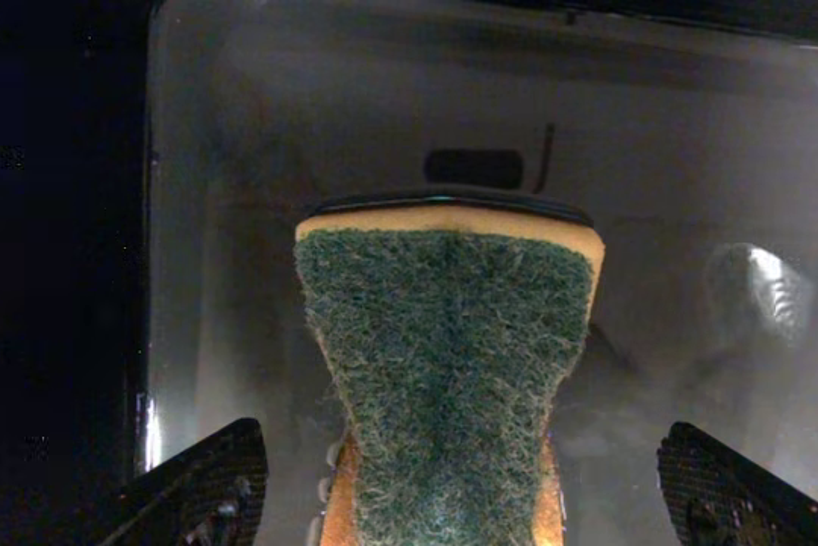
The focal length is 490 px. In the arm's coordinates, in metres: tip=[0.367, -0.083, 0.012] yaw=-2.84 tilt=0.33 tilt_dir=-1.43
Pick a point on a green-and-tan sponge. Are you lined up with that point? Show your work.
Green-and-tan sponge: pixel (449, 310)
Spot straight below the gripper: (459, 448)
Gap right in the image ~ -0.002 m
Gap up in the image ~ 0.029 m
Image right, in the arm's axes = (cos(yaw), sin(yaw)) = (cos(-2.84), sin(-2.84)) = (-0.955, -0.297)
Image up, in the arm's axes = (-sin(yaw), cos(yaw)) = (0.297, -0.955)
Move = gap right * image right + gap up * image up = -0.002 * (-0.955, -0.297) + 0.029 * (0.297, -0.955) = (0.011, -0.027) m
New position = tip + move = (0.367, -0.083) + (0.011, -0.027) = (0.378, -0.110) m
Distance to move = sqrt(0.011**2 + (-0.027)**2) = 0.029 m
Lined up (within 0.02 m)? 0.029 >= 0.02, so no
